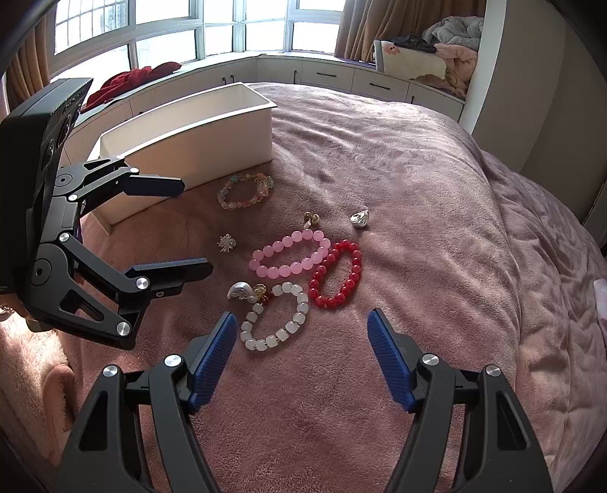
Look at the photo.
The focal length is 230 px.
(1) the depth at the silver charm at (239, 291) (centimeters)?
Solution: 22.0
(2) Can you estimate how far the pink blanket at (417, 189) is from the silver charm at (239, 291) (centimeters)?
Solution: 26.0
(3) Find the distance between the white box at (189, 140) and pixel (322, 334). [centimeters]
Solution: 27.2
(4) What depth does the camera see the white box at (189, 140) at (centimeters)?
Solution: 24.6
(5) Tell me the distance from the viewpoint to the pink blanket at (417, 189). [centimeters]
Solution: 28.5
